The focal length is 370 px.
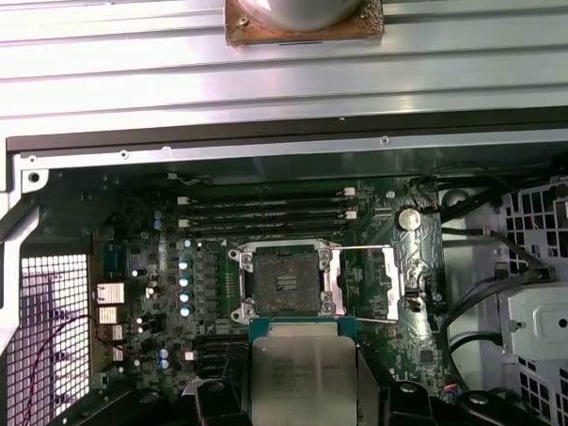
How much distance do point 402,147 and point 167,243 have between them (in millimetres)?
231

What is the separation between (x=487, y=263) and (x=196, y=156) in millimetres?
295

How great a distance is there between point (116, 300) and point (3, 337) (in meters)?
0.112

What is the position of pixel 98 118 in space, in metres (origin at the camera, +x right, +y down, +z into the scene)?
(-0.186, -0.094, 0.370)

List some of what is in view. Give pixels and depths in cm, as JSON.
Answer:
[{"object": "board", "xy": [151, 267], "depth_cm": 33.9}, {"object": "cover", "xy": [370, 283], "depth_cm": 33.6}]

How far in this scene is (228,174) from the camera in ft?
1.050

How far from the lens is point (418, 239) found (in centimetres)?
33.9

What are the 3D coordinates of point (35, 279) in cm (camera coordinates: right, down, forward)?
(-16.3, 4.4, 24.0)

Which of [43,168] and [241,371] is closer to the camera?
[241,371]

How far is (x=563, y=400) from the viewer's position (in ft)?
0.921

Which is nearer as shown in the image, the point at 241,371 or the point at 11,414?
the point at 241,371

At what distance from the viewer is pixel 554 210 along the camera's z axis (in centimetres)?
28.1

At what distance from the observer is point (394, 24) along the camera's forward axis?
372 millimetres

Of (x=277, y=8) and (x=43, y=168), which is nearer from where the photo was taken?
(x=43, y=168)

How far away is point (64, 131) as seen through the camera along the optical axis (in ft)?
1.210

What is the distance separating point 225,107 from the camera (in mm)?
368

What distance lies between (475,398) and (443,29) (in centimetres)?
36.6

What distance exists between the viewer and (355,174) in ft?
1.088
